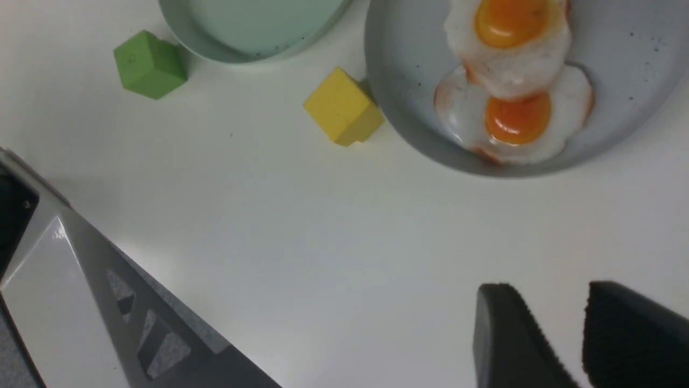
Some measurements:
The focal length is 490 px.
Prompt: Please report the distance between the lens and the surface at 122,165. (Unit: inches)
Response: approx. 16.9 inches

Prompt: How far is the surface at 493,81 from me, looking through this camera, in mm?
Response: approx. 286 millimetres

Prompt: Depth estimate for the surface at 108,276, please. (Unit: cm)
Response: approx. 47.6 centimetres

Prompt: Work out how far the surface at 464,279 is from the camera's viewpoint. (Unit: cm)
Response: approx. 30.8 centimetres

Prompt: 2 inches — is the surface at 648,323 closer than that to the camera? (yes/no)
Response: no

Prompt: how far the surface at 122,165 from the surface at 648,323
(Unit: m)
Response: approx. 0.427 metres

